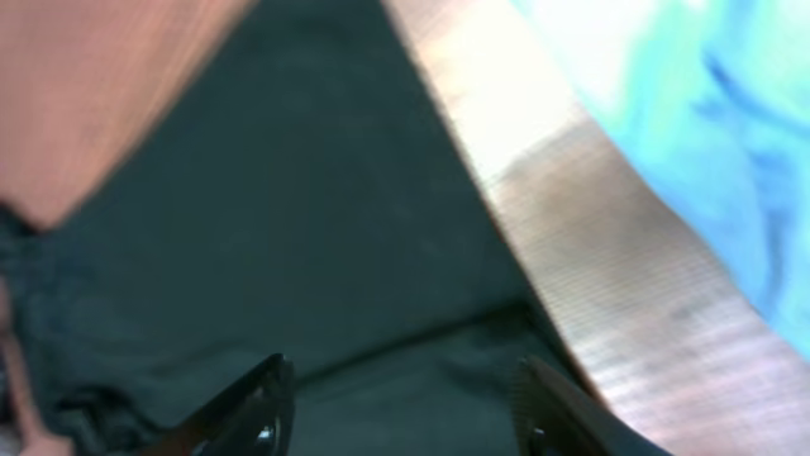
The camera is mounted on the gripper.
You point straight at the cloth located at column 687, row 69 after moving 9.3 centimetres to the right and 6.3 centimetres up.
Along the camera's viewing axis, the cloth located at column 687, row 69 is 13.3 centimetres out.
From the end effector fingertips to the black fabric located at column 285, row 234 it is 18.6 centimetres.
